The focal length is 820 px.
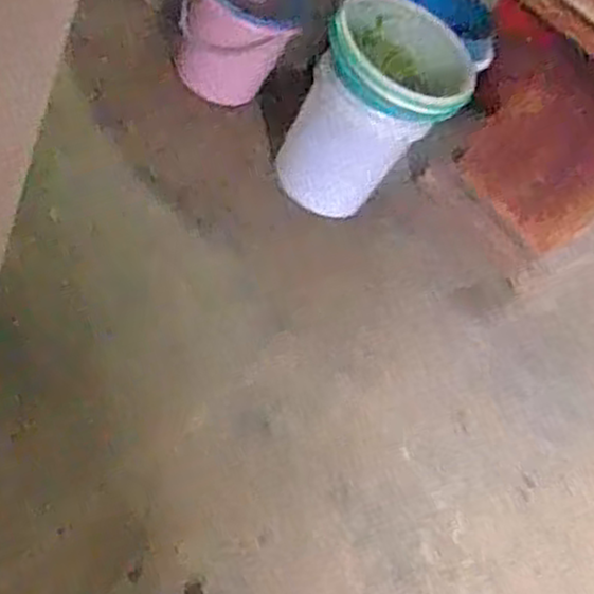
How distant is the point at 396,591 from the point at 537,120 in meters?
1.208

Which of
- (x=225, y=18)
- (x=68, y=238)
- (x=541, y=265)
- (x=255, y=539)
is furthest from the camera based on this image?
(x=541, y=265)

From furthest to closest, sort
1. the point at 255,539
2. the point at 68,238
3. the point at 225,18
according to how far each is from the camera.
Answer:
the point at 225,18, the point at 68,238, the point at 255,539

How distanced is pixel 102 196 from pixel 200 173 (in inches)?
15.47

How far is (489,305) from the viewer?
6.996ft

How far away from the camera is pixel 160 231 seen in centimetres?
177.9

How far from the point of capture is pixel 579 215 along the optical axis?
2089mm

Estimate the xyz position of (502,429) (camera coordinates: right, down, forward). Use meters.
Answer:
(0.454, 0.295, 1.917)

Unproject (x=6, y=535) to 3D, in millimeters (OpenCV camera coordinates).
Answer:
(-492, 405, 1354)

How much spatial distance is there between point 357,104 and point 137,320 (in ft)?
2.176

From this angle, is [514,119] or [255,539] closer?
[255,539]

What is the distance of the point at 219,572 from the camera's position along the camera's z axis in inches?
55.62

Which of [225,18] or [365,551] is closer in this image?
[365,551]

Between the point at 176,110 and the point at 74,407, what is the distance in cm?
97.7

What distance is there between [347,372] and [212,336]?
316 millimetres

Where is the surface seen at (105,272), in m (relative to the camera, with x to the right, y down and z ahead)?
(-0.401, -0.050, 1.670)

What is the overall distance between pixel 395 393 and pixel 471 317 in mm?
370

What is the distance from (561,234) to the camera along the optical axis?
2.097 m

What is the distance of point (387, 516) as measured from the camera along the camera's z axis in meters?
1.635

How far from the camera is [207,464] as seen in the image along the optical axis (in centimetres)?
153.7

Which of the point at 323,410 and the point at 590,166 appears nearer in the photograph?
the point at 323,410

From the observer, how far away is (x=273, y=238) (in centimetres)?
196.1

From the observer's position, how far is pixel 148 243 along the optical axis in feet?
5.763
